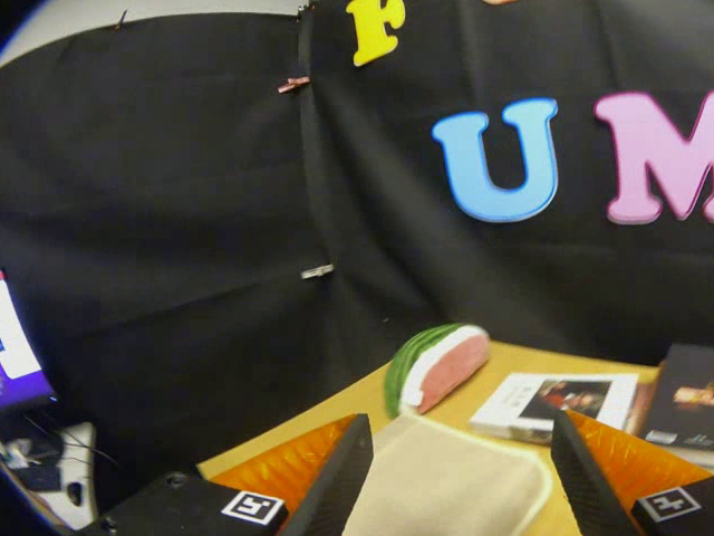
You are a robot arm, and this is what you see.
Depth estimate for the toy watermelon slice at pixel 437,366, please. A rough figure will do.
65 centimeters
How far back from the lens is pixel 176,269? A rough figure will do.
103 centimeters
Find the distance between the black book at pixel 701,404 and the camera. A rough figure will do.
28 centimeters
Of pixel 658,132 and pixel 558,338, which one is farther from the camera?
Pixel 558,338
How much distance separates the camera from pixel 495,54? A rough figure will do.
68 centimeters
